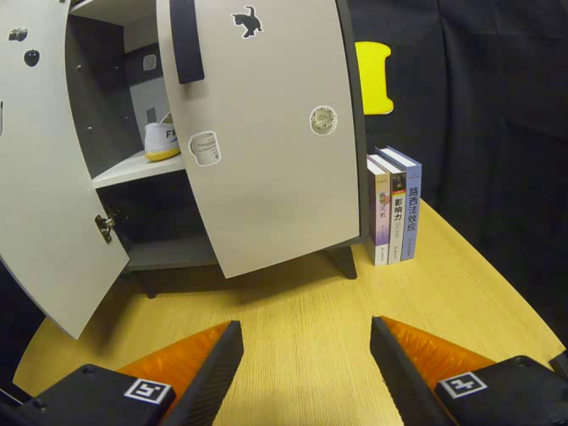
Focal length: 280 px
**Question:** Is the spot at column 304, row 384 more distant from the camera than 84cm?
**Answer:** no

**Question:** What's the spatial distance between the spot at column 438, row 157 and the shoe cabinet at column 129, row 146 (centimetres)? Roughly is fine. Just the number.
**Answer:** 111

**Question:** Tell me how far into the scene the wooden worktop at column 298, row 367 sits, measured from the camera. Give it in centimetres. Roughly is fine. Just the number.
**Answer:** 38

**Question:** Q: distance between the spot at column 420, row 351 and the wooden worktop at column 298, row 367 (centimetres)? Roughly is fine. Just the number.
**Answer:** 37

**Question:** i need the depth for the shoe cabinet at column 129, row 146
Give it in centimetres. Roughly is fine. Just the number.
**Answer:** 59

